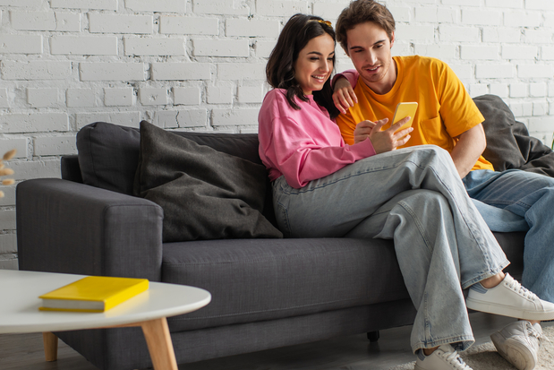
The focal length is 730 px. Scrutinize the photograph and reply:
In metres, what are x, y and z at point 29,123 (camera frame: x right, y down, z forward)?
(-0.85, -0.21, 2.58)

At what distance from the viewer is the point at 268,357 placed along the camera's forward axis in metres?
2.34

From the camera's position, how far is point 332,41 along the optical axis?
2378 millimetres

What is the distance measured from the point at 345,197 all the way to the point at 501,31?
6.01 ft

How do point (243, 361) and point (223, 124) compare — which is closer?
point (243, 361)

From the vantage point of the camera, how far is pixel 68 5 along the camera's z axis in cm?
260

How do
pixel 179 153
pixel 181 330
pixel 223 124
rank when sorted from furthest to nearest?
pixel 223 124 → pixel 179 153 → pixel 181 330

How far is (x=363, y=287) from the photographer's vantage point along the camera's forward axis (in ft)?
6.66

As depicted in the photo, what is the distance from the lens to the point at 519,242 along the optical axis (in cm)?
232

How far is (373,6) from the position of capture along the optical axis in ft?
7.85

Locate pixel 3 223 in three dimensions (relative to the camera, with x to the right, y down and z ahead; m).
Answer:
(-0.94, 0.13, 2.60)

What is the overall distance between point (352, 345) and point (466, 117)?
88 centimetres

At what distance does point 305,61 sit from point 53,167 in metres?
0.98

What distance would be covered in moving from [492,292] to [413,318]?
11.0 inches

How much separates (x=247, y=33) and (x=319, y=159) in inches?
35.5

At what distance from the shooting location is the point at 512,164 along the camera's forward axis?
2813 mm

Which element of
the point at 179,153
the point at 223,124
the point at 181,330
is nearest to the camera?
the point at 181,330

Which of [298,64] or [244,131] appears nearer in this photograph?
[298,64]

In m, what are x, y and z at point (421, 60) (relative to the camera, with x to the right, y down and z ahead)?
(0.51, -0.44, 2.56)

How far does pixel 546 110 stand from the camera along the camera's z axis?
371cm

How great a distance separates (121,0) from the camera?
268 cm

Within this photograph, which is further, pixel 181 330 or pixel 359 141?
pixel 359 141

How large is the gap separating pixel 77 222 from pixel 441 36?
2097 millimetres
